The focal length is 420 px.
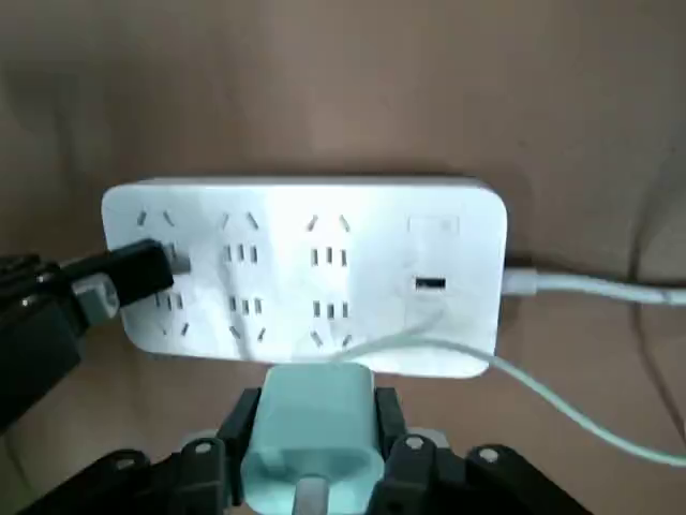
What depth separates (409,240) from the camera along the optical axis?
6.81 inches

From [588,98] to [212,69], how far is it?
0.545 feet

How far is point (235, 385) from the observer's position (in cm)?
24.3

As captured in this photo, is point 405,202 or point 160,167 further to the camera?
point 160,167

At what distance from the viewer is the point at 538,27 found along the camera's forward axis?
168mm

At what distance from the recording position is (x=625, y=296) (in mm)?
181

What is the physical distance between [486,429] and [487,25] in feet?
0.654

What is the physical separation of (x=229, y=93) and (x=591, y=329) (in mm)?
207

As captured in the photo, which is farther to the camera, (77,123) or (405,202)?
(77,123)

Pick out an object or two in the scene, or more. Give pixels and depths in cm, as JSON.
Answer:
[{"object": "teal phone charger", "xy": [310, 420], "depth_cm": 13.1}]

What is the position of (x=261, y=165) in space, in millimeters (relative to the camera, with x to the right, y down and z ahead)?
(-41, -46, 202)

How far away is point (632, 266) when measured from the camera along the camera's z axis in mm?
189

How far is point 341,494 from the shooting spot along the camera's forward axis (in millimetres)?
127

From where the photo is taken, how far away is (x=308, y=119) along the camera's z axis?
0.631ft

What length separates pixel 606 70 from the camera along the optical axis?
16.8 centimetres

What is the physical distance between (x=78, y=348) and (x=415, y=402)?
164 mm

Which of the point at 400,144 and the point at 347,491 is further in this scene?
the point at 400,144

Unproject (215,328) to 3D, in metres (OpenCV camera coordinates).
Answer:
(-0.063, 0.034, 0.202)
